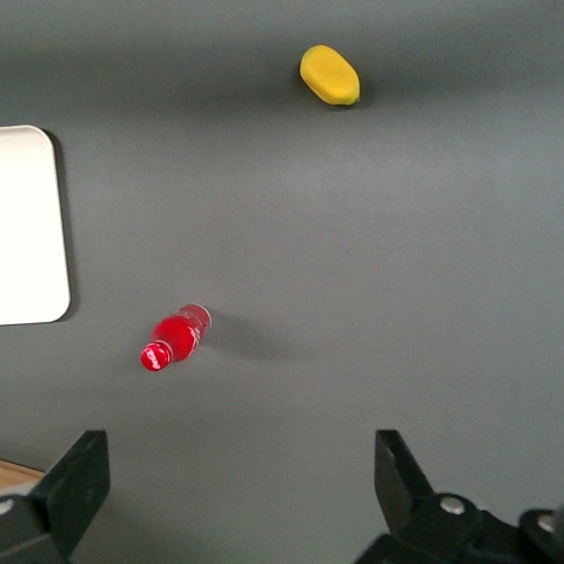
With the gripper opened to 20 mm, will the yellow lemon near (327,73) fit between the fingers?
No.
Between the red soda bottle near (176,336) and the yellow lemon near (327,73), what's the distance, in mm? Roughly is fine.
343
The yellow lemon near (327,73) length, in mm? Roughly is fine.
82
